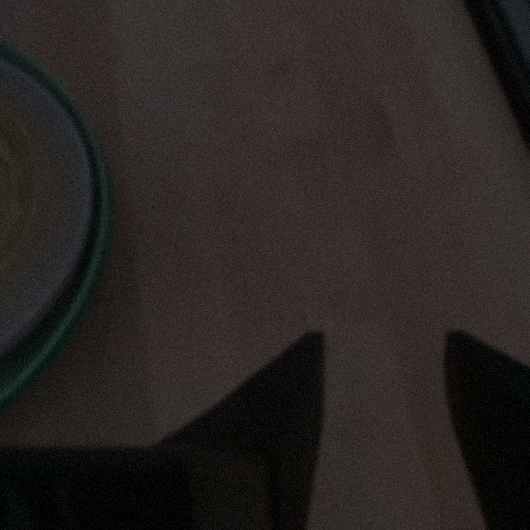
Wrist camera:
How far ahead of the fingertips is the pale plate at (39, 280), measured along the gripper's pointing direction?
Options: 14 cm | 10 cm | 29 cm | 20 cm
10 cm
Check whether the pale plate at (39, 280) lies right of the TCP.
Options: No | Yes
No
